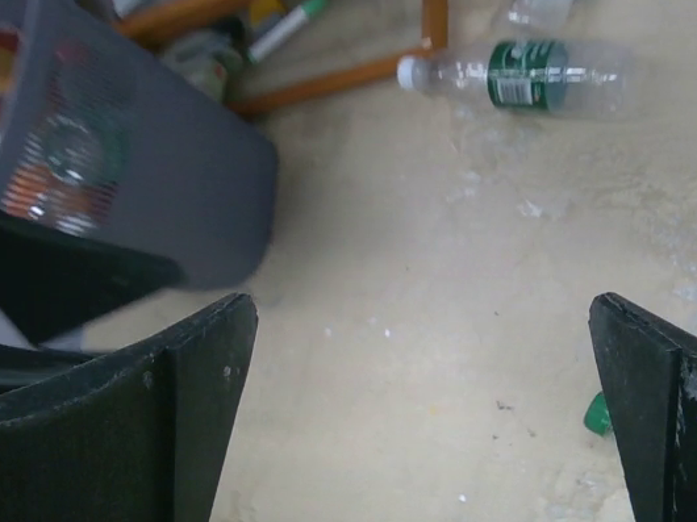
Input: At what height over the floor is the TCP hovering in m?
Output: 0.351 m.
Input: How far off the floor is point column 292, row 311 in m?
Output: 0.000 m.
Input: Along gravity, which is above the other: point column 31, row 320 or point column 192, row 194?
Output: Point column 31, row 320.
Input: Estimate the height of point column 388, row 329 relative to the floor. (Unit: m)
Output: 0.000 m.
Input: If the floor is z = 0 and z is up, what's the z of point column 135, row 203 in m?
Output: 0.177 m.
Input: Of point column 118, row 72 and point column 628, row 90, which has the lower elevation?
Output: Point column 628, row 90.
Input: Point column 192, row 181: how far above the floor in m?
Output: 0.125 m.
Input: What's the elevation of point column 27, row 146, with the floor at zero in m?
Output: 0.279 m.
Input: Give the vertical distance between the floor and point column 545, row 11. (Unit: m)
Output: 0.050 m.
